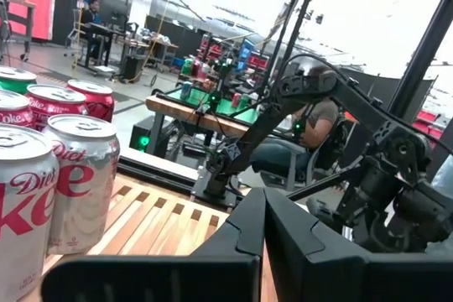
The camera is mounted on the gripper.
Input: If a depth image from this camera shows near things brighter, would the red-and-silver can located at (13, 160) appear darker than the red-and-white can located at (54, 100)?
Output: no
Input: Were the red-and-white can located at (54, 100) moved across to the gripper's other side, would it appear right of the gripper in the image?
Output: yes
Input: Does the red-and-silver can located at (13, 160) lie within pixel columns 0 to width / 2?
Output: yes
